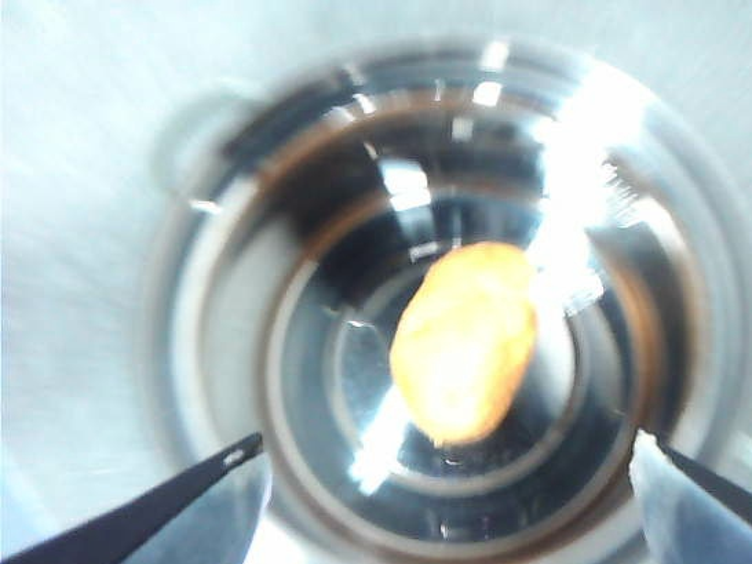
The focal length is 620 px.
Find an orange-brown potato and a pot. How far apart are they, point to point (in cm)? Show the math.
Orange-brown potato: pixel (466, 342), depth ≈ 25.8 cm
Pot: pixel (181, 319), depth ≈ 25.0 cm
Difference across the image ≈ 11.5 cm
Depth difference = 25.8 − 25.0 = 0.8 cm
Total distance = √(difference across the image² + depth difference²) = √(11.5² + 0.8²) = 11.5 cm
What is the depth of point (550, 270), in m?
0.317
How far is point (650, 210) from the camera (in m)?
0.257
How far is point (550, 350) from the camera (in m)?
0.320
